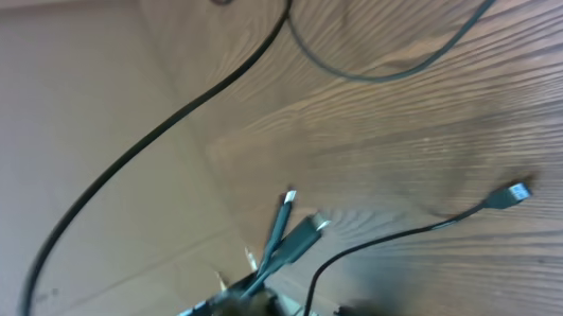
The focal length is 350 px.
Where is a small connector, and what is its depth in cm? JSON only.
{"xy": [509, 196], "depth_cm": 27.4}
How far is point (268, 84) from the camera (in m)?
0.502
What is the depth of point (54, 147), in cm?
72.9
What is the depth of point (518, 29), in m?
0.223
